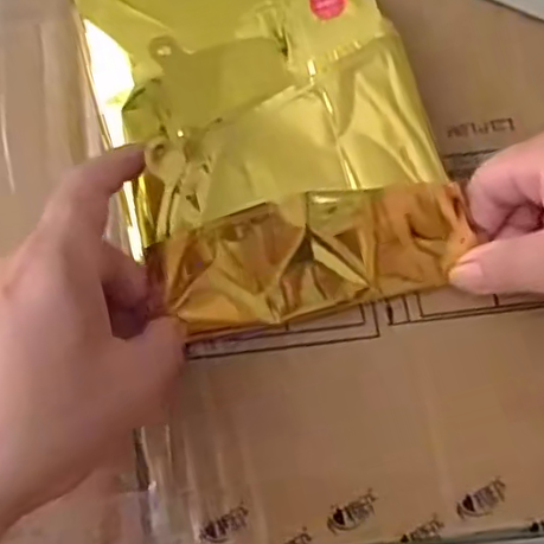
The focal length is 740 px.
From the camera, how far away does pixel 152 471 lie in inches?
12.01

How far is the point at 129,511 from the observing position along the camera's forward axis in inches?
11.87

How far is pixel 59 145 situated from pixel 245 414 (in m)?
0.146

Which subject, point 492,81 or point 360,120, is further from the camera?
point 492,81

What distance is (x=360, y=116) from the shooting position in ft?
1.040

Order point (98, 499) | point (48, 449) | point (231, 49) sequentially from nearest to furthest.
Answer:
point (48, 449)
point (98, 499)
point (231, 49)

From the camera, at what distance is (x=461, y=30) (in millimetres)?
350

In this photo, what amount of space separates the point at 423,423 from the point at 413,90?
13.8cm

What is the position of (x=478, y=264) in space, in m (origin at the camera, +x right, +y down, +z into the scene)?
(0.081, -0.003, 0.308)

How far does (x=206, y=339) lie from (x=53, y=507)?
3.63 inches

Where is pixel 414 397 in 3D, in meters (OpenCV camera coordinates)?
(0.056, 0.050, 0.311)

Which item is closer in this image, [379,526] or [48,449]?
[48,449]

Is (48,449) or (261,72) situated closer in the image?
(48,449)

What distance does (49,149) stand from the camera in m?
0.327

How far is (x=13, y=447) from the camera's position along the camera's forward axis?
217mm

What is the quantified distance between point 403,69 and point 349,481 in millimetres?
172

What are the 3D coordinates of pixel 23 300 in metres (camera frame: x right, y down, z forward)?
(-0.078, 0.009, 0.226)

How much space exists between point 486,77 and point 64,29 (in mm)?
198

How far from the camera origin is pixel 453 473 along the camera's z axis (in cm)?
30.9

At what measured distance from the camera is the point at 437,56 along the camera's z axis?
0.353 meters

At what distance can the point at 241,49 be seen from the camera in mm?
333

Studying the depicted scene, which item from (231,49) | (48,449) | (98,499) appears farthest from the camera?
(231,49)

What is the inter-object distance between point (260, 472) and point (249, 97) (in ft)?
0.517
